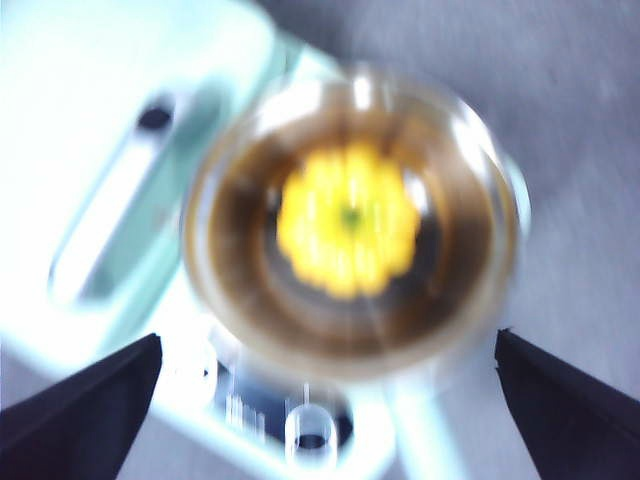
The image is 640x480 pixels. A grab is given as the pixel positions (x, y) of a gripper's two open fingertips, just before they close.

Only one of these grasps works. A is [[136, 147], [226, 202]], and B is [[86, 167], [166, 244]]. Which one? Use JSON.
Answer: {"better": "B", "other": "blocked"}

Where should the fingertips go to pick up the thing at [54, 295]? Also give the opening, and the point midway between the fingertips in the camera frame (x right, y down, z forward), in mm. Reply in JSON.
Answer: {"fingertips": [[90, 168], [182, 216]], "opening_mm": 58, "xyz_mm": [-104, -25, 244]}

